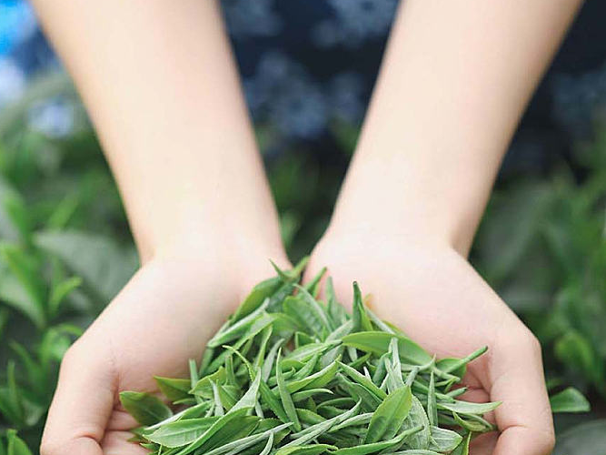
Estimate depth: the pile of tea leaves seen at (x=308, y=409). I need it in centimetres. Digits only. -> 59.2
